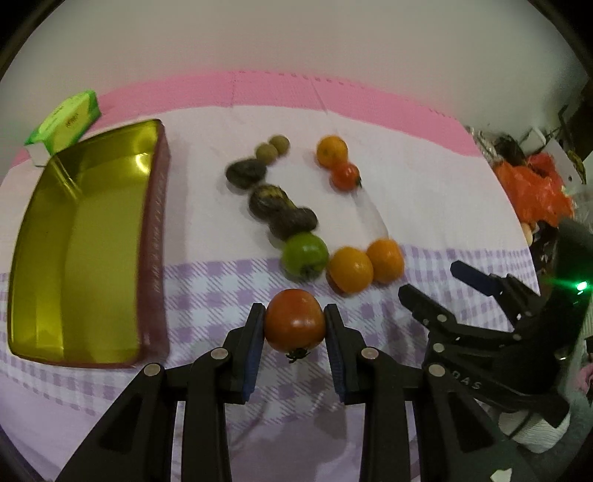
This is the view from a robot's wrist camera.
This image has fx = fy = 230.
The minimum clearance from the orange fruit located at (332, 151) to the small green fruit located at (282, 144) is 31 mm.
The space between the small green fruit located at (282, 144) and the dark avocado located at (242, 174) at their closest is 43 mm.
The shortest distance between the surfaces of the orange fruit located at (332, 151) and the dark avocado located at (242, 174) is 71 mm.
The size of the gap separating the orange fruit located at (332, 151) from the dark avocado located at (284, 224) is 91 mm.
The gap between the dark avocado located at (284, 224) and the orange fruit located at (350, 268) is 26 mm.
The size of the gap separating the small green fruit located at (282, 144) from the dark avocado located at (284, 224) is 98 mm.
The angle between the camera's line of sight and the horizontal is 60 deg.
